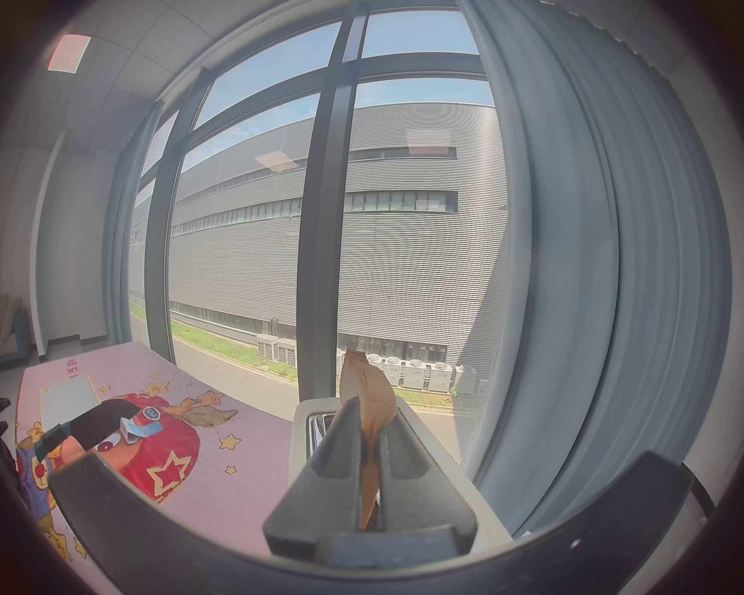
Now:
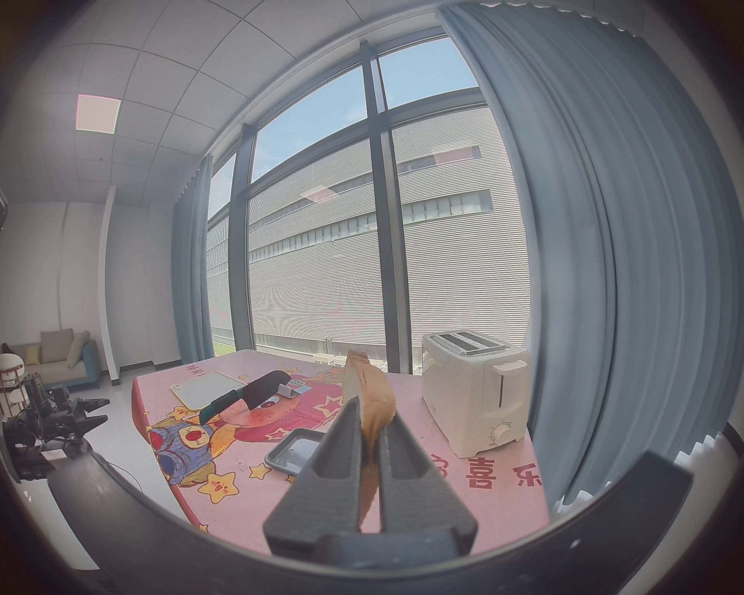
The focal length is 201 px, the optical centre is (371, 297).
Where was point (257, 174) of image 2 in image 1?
[199, 124]
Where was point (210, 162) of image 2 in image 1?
[159, 108]
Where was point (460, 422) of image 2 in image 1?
out of view
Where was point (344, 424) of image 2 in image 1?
on the gripper
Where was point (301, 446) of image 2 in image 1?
out of view
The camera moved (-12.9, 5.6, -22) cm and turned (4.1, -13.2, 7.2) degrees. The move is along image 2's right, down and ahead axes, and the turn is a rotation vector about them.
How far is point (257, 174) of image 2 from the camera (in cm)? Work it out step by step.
Same point in image 1: (199, 124)
Lens distortion: too large to triangulate
Depth ≈ 138.9 cm
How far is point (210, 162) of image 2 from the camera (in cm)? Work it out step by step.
Same point in image 1: (159, 108)
Lens distortion: too large to triangulate
Depth ≈ 156.7 cm
